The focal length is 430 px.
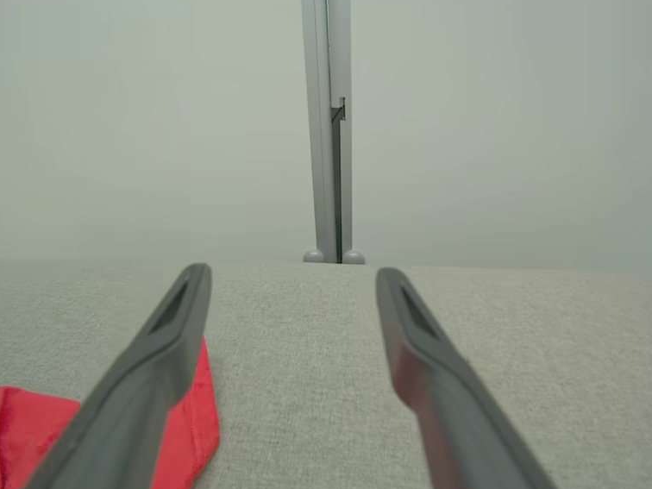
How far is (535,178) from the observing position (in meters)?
0.649

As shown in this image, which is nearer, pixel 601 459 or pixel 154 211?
pixel 601 459

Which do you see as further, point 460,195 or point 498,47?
point 460,195

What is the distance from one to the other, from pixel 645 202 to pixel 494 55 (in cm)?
31.3

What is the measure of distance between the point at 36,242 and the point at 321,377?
82.9 cm

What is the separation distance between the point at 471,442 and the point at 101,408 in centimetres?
5.8

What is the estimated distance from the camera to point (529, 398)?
26.1 cm

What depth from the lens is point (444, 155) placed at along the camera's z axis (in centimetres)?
65.6

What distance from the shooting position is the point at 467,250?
2.341 feet

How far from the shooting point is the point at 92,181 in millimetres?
760

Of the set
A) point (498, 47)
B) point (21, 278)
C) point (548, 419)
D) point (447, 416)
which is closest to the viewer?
point (447, 416)

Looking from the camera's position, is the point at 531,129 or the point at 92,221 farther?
the point at 92,221

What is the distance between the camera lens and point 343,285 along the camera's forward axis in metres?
0.401

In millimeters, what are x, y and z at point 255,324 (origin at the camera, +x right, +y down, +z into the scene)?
(-57, 65, 339)

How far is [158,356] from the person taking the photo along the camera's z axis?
76 mm

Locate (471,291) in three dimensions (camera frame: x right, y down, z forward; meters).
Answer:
(0.131, 0.042, 0.387)

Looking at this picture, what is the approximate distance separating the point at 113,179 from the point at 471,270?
25.19 inches

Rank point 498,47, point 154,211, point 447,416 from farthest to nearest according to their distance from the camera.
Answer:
point 154,211
point 498,47
point 447,416

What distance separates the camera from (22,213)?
2.669ft

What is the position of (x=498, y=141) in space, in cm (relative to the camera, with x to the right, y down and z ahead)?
(25.2, -15.2, 63.4)

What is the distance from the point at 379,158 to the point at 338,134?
78 mm

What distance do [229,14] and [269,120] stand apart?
0.526 feet

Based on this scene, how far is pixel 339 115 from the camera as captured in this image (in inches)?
26.14
